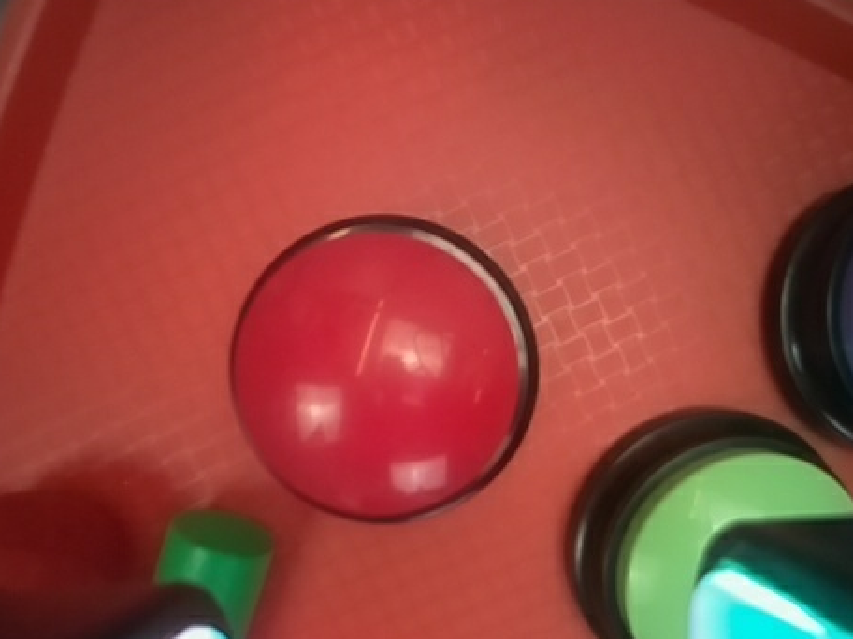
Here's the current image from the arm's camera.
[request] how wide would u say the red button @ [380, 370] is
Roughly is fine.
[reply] 78 mm
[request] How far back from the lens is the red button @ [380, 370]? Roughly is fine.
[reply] 148 mm
